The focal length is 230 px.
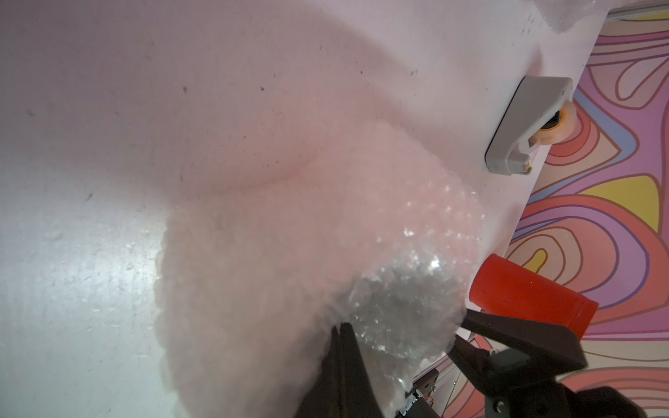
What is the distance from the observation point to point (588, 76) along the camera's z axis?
0.48m

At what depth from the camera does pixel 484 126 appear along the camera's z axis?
27.9cm

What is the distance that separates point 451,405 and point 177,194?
83.8cm

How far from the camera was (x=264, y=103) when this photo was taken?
0.407 ft

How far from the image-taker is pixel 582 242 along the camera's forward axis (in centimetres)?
47.2

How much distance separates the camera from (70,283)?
102 mm

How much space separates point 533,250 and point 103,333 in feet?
2.30

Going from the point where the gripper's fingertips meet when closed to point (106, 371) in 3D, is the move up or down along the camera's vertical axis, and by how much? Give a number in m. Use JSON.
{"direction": "down", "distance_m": 0.031}

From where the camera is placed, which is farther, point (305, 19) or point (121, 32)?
point (305, 19)

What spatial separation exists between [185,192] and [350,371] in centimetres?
10.6

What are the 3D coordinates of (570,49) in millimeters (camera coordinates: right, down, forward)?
(378, -234, 373)

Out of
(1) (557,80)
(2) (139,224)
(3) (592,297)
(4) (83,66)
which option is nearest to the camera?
(4) (83,66)

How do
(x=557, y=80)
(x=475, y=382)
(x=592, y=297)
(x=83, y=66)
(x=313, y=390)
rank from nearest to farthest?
(x=313, y=390) → (x=83, y=66) → (x=475, y=382) → (x=557, y=80) → (x=592, y=297)

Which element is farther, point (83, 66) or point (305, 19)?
point (305, 19)

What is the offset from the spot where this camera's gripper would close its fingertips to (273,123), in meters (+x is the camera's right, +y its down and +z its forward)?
(-0.034, -0.093, 0.035)

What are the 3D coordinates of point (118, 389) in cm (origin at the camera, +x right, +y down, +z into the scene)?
(-11.9, 9.5, 12.9)

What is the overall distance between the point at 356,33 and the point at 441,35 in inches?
3.46

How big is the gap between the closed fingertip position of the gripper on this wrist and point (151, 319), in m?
0.10

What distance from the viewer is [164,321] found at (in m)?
0.13

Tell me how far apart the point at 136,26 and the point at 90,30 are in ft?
0.04

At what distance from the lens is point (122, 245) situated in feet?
0.36

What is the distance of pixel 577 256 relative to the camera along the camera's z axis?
1.561ft

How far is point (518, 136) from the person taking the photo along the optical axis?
0.928 ft

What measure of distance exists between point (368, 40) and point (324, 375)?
166 mm

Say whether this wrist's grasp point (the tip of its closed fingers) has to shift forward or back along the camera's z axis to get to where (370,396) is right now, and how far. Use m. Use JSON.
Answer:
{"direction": "back", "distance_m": 0.034}

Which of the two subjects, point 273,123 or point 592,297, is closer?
point 273,123

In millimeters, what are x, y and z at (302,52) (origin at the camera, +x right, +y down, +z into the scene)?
(-17, -78, 127)
